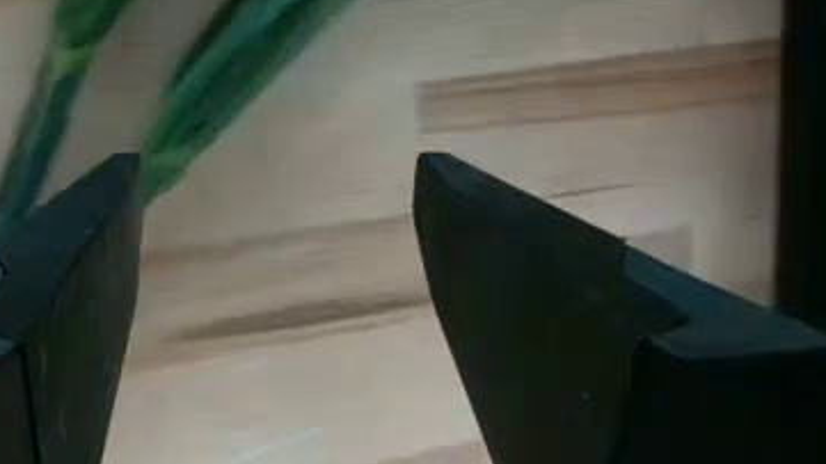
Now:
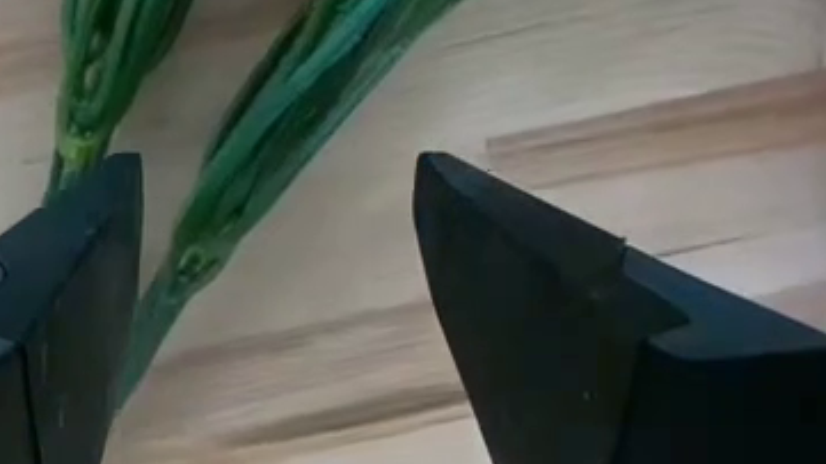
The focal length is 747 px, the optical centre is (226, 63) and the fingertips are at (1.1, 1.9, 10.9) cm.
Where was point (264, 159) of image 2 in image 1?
[227, 83]
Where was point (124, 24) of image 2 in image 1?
out of view
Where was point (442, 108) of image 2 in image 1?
[381, 52]
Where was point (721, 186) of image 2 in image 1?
[614, 140]
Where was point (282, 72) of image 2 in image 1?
[250, 5]
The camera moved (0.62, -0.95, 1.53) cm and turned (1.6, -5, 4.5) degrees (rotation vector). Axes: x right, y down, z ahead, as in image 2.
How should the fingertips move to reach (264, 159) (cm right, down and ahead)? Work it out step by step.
Match in image 1: (227, 83)
Lens distortion: small
Corrected for the turn = (227, 83) rotated by (-1.6, 5, -4.5) degrees = (295, 101)
Parallax in y = 101 - 159 = -58 px
Pixels from centre = 101 - 63 = 38 px
Depth = (focal length * move down - pixels from centre * move ahead) / parallax = (747 * (-0.95) - 38 * 1.53) / (-58) = (-709.65 - 58.14) / (-58) = -767.79 / (-58) = 13.2 cm
Right of the camera = (x - centre x) * depth / focal length = (264 - 226) * 13.2 / 747 = 0.7 cm
Down from the camera = (y - centre y) * depth / focal length = (159 - 63) * 13.2 / 747 = 1.7 cm
Offset = (right, down, depth) - fingertips = (0.7, 1.7, 13.2) - (1.1, 1.9, 10.9) = (-0.4, -0.2, 2.3) cm
Between the fingers? no
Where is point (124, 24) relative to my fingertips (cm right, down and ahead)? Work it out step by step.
Match in image 1: out of view, so can't triangulate
Depth by eye: about 12.2 cm
Right of the camera = (x - centre x) * depth / focal length = (124 - 226) * 12.2 / 747 = -1.7 cm
Down from the camera = (y - centre y) * depth / focal length = (24 - 63) * 12.2 / 747 = -0.6 cm
Offset = (right, down, depth) - fingertips = (-1.7, -0.6, 12.2) - (1.1, 1.9, 10.9) = (-2.8, -2.5, 1.3) cm
Between the fingers? no
